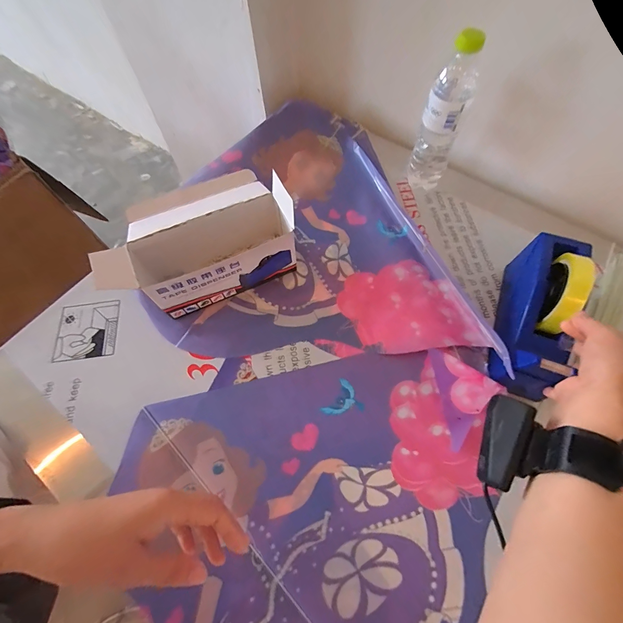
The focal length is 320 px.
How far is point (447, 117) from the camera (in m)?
0.466
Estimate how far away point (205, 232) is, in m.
0.421
